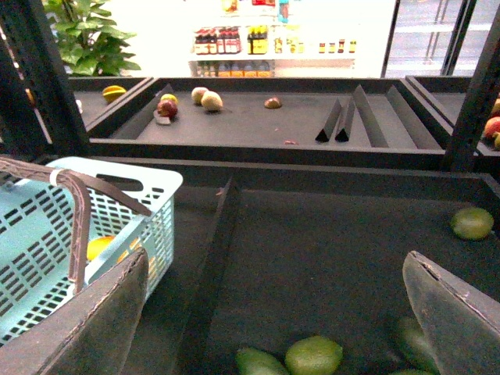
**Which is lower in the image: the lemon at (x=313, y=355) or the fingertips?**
The lemon at (x=313, y=355).

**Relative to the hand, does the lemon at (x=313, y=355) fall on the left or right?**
right

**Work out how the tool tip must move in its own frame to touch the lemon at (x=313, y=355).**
78 millimetres to the right; 338 millimetres down; 178 millimetres forward.

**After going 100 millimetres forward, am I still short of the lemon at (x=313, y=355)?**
Yes.

